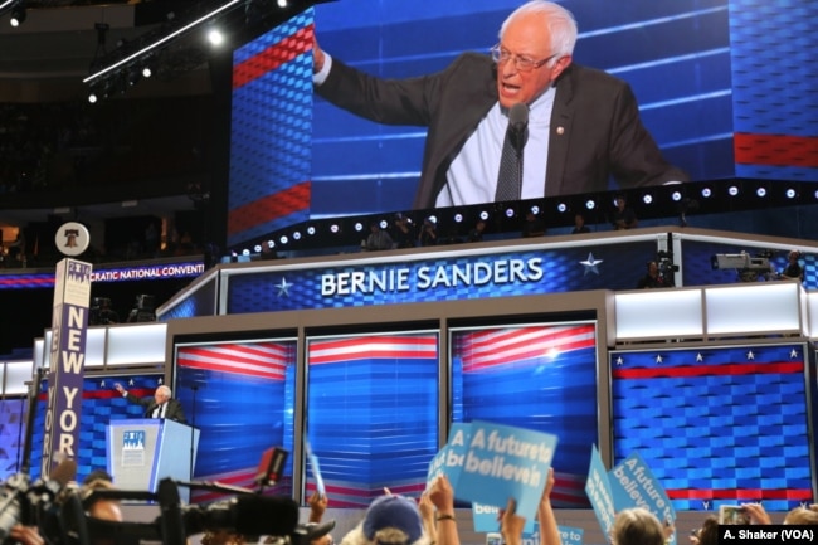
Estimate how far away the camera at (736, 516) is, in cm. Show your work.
Endpoints: (718, 516), (749, 516)
Actual span ≈ 12.1 cm
Span in pixels = 749 - 718 = 31 px
Focal length ≈ 1220 px
Depth = focal length · actual span / span in pixels = 1220 · 12.1 / 31 = 476.2 cm
